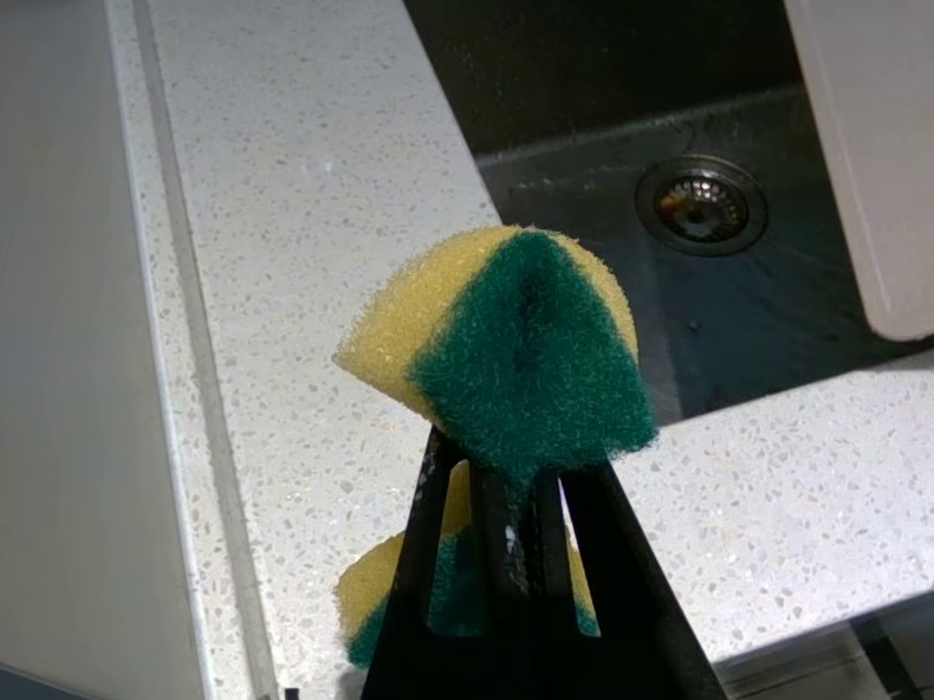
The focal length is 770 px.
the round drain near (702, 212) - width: 12 cm
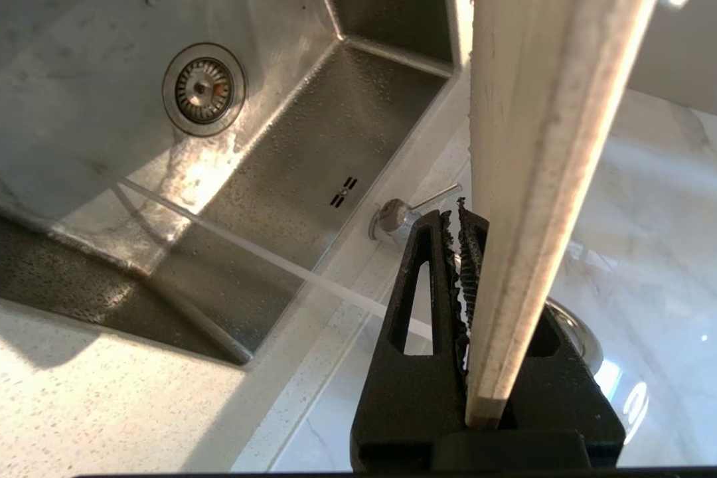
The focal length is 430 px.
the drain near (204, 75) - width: 11 cm
